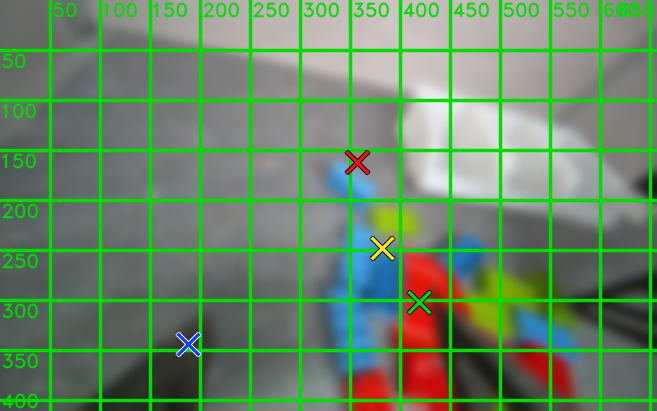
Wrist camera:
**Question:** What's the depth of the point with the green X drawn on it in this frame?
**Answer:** Its depth is about 0.236 m.

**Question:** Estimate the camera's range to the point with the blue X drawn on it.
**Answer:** The camera is 0.077 m from the point with the blue X drawn on it.

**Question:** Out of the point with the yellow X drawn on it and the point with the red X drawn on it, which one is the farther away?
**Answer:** Probably the point with the red X drawn on it.

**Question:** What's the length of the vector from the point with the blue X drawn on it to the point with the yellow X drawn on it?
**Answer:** About 0.209 m.

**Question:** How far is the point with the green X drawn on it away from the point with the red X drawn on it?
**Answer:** I'd say 0.200 m.

